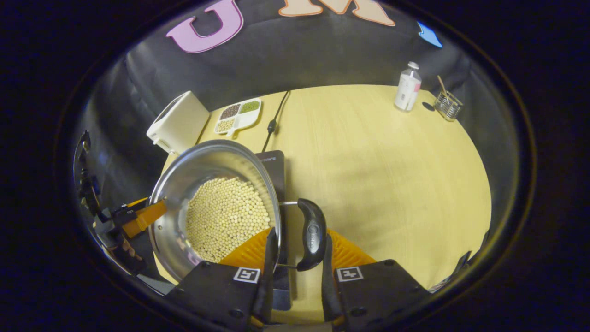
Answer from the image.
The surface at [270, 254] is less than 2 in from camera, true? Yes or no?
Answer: No
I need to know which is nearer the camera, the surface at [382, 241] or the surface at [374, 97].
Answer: The surface at [382, 241]
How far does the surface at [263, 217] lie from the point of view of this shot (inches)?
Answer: Approx. 7.3 in
